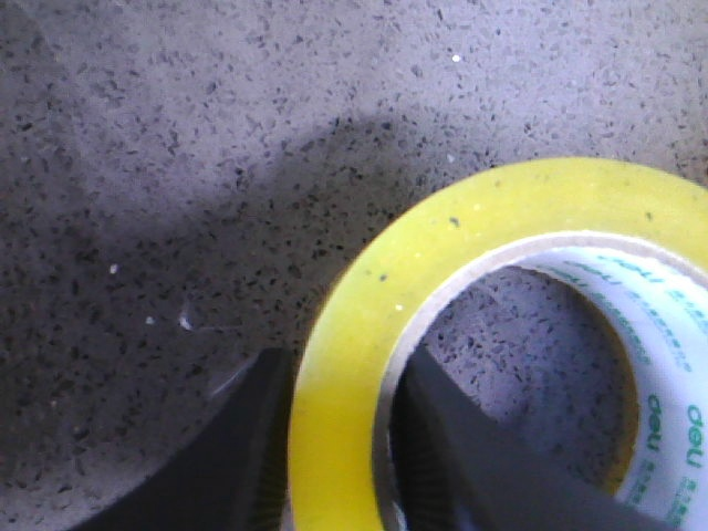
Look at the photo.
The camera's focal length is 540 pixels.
Between the spot at pixel x=590, y=232 and the spot at pixel x=501, y=345, the one more in the foreground is the spot at pixel x=590, y=232.
The z-distance from the camera to the spot at pixel x=226, y=339 is 14.2 cm.
Between the spot at pixel x=590, y=232 and the spot at pixel x=501, y=345, the distance is 6.4 cm.
In terms of distance to the camera, between the spot at pixel x=675, y=188 and the spot at pixel x=565, y=332 the larger belongs to the spot at pixel x=565, y=332.
From the lens, the spot at pixel x=582, y=459 is about 14.9 cm away.
The spot at pixel x=27, y=32 sits 14.4 cm from the camera.
